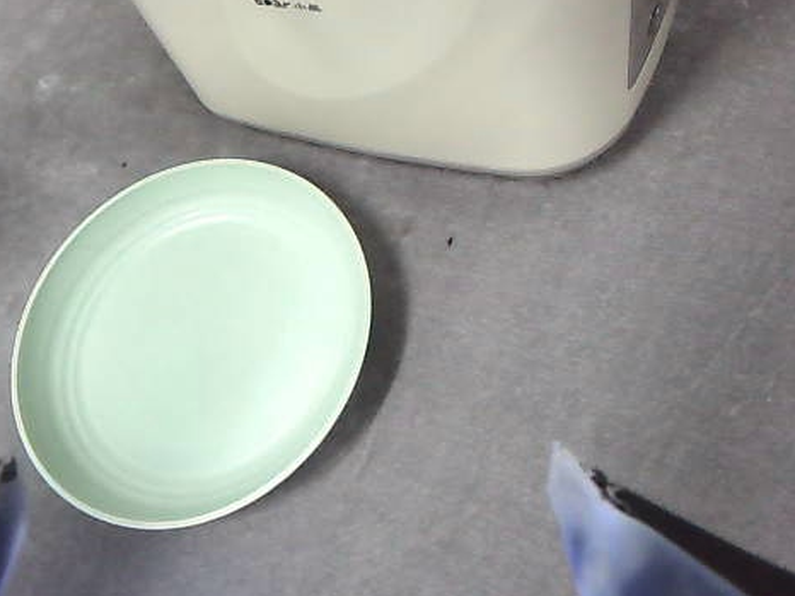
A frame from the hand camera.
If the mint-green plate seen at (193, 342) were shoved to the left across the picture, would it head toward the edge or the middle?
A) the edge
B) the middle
A) the edge

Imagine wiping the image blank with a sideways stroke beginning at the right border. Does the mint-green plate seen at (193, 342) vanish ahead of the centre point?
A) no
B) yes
A) no

